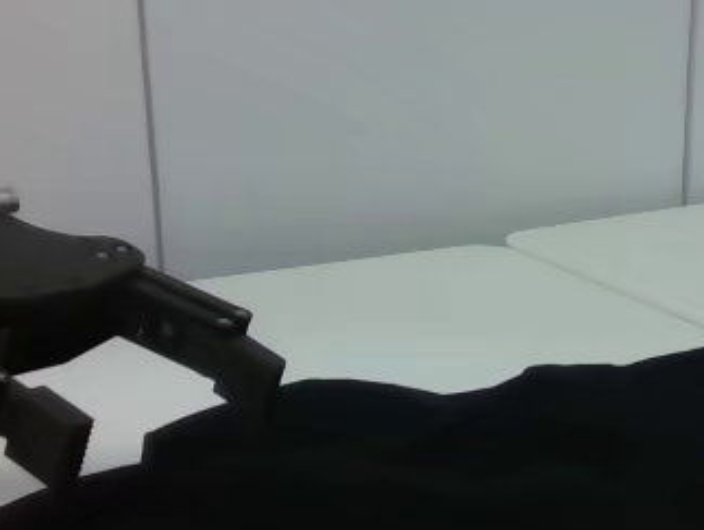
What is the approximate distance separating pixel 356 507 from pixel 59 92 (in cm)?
43.6

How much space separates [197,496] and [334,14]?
1.496 ft

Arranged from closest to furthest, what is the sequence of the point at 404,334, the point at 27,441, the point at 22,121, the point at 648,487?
the point at 27,441 → the point at 648,487 → the point at 404,334 → the point at 22,121

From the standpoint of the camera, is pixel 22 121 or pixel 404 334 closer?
pixel 404 334

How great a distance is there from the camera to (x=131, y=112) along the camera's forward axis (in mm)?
848

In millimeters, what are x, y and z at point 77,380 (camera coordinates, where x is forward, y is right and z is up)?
(656, -131, -56)

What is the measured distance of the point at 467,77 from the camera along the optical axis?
0.915 meters

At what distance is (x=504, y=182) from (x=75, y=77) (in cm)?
30.4

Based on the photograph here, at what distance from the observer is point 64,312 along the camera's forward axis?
1.442 ft

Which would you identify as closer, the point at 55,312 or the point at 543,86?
the point at 55,312

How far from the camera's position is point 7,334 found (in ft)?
1.408

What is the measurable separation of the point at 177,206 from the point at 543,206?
0.268m

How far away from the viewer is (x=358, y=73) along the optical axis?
0.888 m

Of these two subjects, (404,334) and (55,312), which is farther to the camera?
(404,334)

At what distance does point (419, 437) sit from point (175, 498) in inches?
4.20

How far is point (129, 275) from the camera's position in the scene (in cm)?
46.1

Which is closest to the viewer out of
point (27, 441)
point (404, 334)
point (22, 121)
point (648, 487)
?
point (27, 441)

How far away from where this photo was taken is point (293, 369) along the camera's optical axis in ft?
2.162

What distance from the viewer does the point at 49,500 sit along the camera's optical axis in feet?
1.622

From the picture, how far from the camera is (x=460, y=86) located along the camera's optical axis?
3.003 ft

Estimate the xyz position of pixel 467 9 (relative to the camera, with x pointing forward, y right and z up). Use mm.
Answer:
(902, 79, 175)

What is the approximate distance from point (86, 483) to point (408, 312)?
273mm

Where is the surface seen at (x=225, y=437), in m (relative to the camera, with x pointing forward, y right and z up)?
(0.550, -0.051, -0.071)
